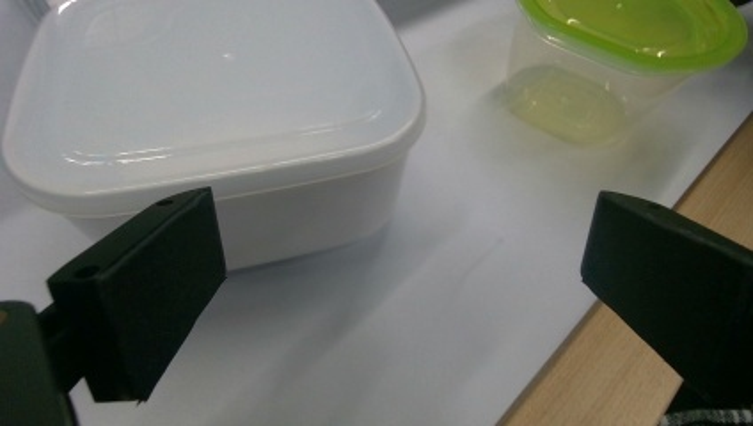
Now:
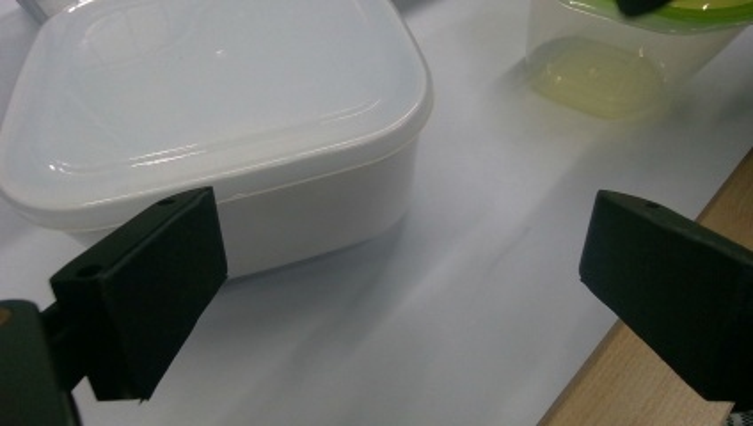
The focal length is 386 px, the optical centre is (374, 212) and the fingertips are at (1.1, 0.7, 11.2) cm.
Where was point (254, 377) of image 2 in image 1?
[244, 373]
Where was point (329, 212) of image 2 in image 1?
[322, 213]
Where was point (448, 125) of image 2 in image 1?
[431, 138]
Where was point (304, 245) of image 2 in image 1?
[295, 244]
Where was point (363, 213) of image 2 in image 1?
[353, 217]
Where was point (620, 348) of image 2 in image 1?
[576, 353]
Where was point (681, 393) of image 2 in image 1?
[626, 392]
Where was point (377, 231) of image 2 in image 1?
[363, 234]
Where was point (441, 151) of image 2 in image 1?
[423, 163]
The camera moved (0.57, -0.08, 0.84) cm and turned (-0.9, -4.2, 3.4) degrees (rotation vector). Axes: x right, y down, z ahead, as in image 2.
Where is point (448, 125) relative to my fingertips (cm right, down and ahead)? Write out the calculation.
Same point in image 1: (431, 138)
Lens distortion: small
With the camera's turn undone = (431, 138) rotated by (0.9, 4.2, -3.4) degrees = (456, 127)
Parallax in x = 456 - 448 = 8 px, too small to triangulate
Estimated depth ≈ 19.2 cm
Right of the camera = (x - centre x) * depth / focal length = (448 - 374) * 19.2 / 386 = 3.7 cm
Down from the camera = (y - centre y) * depth / focal length = (125 - 212) * 19.2 / 386 = -4.3 cm
Offset = (right, down, depth) - fingertips = (3.7, -4.3, 19.2) - (1.1, 0.7, 11.2) = (2.6, -5.0, 8.0) cm
Between the fingers? no
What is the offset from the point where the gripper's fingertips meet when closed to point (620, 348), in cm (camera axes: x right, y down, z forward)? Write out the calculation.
Same point in image 1: (576, 353)
Lens distortion: small
With the camera's turn undone = (576, 353) rotated by (0.9, 4.2, -3.4) degrees = (621, 339)
Parallax in y = 339 - 348 = -9 px, too small to triangulate
Estimated depth ≈ 13.3 cm
Right of the camera ≈ 8.6 cm
Down from the camera ≈ 4.8 cm
Offset = (right, down, depth) - fingertips = (8.6, 4.8, 13.3) - (1.1, 0.7, 11.2) = (7.5, 4.1, 2.1) cm
Between the fingers? no
